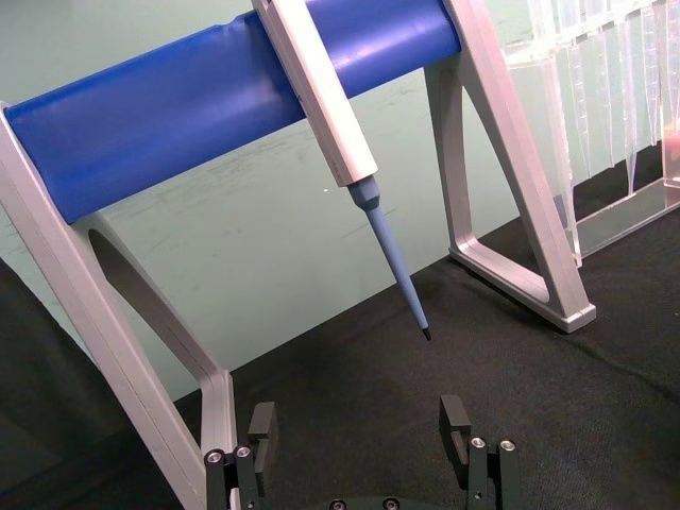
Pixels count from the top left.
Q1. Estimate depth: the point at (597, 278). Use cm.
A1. 33.4 cm.

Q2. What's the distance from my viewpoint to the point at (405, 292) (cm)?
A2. 25.7 cm.

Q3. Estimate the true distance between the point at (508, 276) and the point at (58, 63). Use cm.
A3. 60.6 cm.

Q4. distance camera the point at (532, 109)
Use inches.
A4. 30.9 in.

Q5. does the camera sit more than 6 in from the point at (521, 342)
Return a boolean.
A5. True

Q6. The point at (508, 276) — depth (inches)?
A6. 14.1 in.

